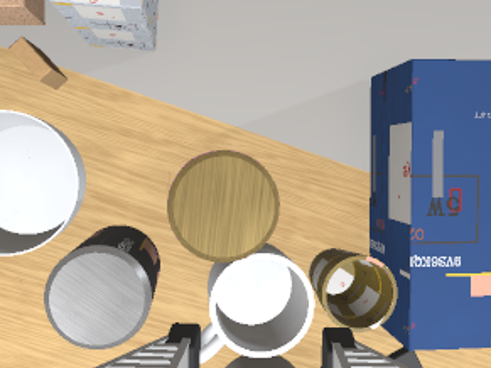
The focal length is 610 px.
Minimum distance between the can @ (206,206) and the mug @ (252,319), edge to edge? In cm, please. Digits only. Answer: 0.5
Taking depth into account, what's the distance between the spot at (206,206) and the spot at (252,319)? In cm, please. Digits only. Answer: 15.4
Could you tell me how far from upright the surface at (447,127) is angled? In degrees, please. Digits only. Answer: 90
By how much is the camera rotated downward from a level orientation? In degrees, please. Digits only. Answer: 84
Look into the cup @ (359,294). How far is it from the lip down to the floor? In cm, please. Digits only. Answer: 8.0
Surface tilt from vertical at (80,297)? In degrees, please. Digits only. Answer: 90
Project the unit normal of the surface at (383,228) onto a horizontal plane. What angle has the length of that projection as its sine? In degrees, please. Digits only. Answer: 90
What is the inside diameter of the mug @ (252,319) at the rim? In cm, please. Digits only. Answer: 6.8
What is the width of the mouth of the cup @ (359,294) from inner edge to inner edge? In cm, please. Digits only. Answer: 4.9
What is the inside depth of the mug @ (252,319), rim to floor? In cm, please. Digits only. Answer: 6.9
